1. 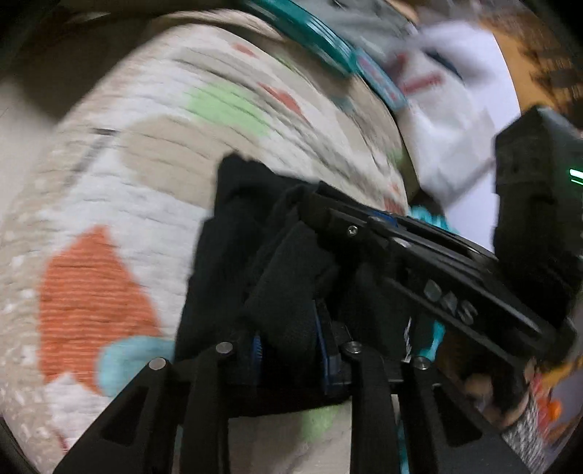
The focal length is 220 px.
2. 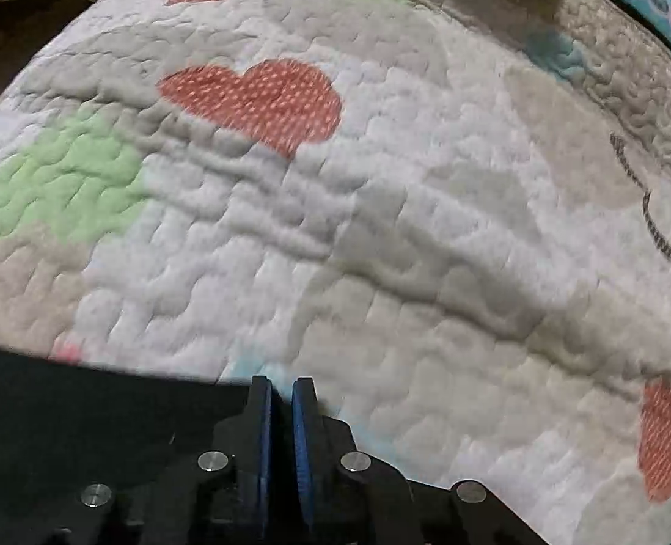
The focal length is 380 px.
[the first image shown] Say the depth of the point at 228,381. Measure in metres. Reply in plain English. Maybe 0.061m.
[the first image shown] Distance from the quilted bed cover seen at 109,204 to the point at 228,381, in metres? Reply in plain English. 0.124m or so.
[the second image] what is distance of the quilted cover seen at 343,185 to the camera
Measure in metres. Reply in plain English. I'd estimate 0.143m.
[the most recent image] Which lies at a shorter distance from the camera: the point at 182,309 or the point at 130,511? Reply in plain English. The point at 130,511.
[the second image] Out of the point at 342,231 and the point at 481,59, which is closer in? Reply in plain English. The closer one is the point at 342,231.
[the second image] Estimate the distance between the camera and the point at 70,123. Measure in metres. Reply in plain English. 0.139m, roughly.
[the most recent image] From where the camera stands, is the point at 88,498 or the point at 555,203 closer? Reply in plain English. It looks like the point at 88,498 is nearer.
